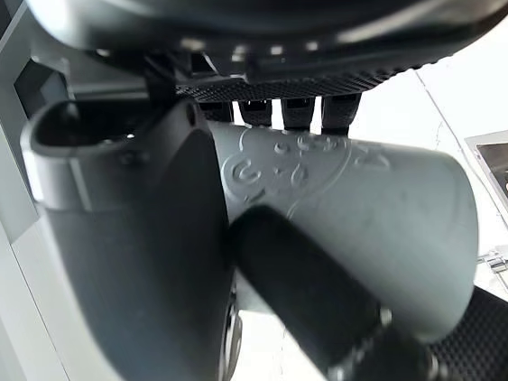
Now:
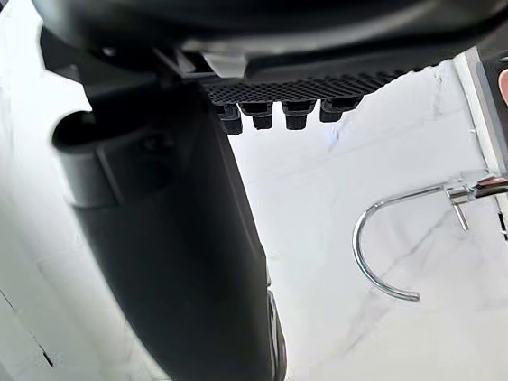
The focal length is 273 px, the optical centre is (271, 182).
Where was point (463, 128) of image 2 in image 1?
[491, 211]
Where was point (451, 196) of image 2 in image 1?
[492, 266]
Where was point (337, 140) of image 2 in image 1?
hidden
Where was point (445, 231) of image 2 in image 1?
hidden
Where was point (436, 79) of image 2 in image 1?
hidden
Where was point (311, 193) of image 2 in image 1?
hidden
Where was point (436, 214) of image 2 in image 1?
[483, 282]
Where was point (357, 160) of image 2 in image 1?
hidden
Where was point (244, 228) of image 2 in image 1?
on the gripper
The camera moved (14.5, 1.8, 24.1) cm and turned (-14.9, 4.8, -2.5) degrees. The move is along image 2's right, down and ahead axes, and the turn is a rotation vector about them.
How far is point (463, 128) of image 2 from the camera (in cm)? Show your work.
In image 1: (491, 211)
Lens distortion: small
Without the rotation = (491, 211) rotated by (14.9, -4.8, 2.5) degrees = (456, 149)
Disparity in y = 149 - 128 = 21 px
Pixels from centre = 149 - 182 = -33 px
Depth = (focal length * move down - pixels from centre * move ahead) / disparity = (273 * 1.8 - (-33) * 24.1) / 21 = (491.4 - (-795.3)) / 21 = 1286.7 / 21 = 61.3 cm
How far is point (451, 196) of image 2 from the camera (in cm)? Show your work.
In image 1: (492, 266)
Lens distortion: small
Without the rotation = (492, 266) rotated by (14.9, -4.8, 2.5) degrees = (446, 198)
Disparity in x = 446 - 451 = -5 px, too small to triangulate
Depth by eye ≈ 53.1 cm
